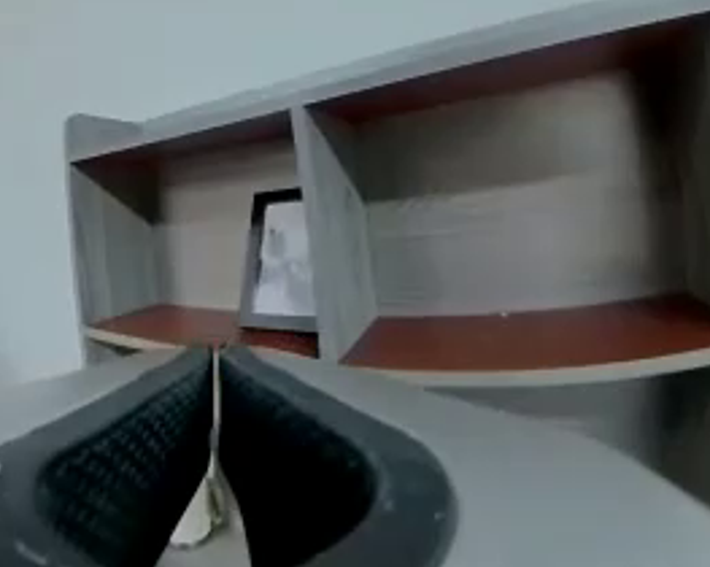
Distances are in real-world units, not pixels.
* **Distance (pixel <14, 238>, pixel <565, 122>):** 948 mm
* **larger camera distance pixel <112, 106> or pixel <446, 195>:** pixel <112, 106>
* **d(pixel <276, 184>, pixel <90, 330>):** 281 mm
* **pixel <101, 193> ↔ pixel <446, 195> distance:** 403 mm
